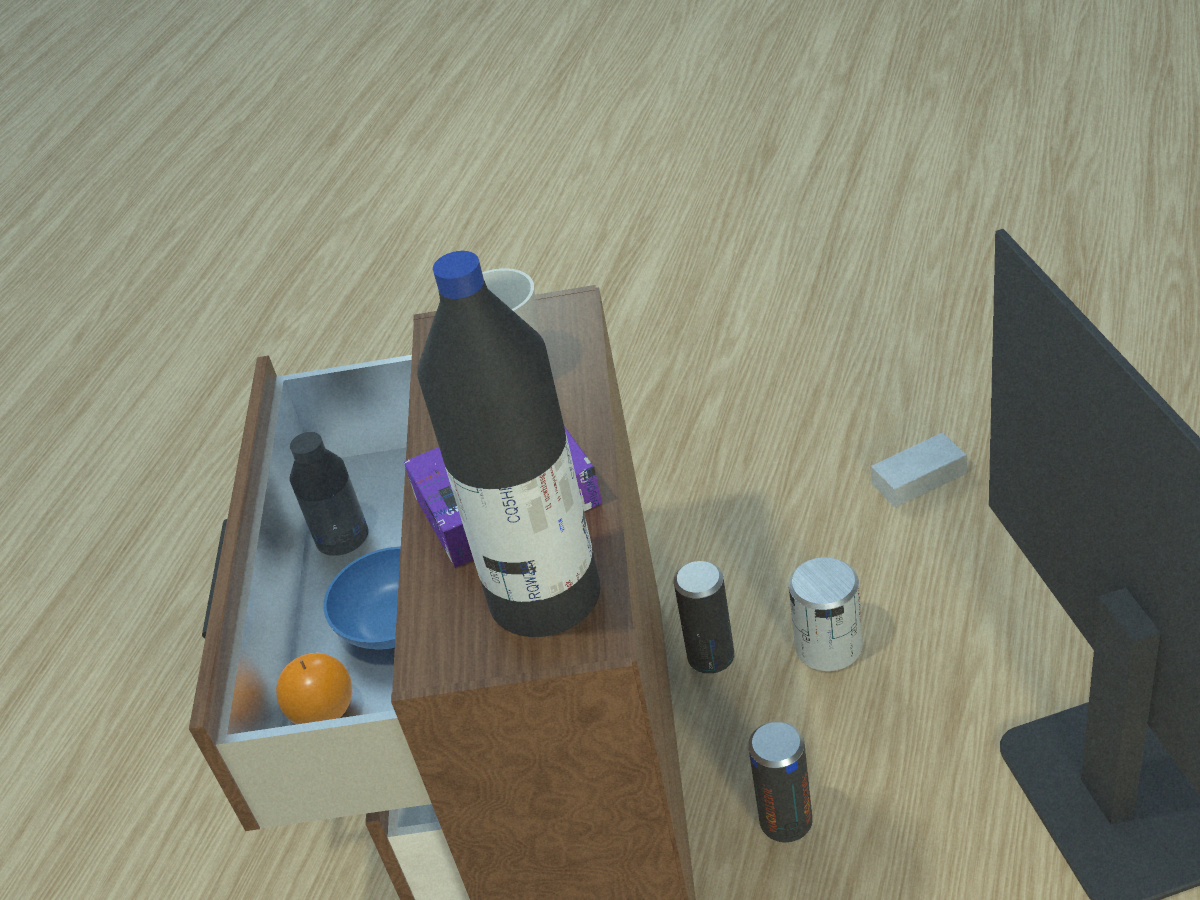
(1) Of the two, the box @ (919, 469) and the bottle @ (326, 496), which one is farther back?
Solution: The box is further away.
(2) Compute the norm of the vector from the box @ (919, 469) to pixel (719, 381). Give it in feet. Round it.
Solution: That's roughly 1 ft.
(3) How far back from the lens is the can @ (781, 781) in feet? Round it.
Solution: Depth: 5 ft.
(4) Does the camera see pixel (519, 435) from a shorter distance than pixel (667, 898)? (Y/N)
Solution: Y
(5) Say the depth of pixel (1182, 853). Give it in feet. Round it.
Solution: It's 5 ft away.
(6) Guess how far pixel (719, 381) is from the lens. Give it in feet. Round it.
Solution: Its depth is about 7 ft.
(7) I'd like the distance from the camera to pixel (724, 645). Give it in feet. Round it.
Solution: It's roughly 5 ft from the lens.
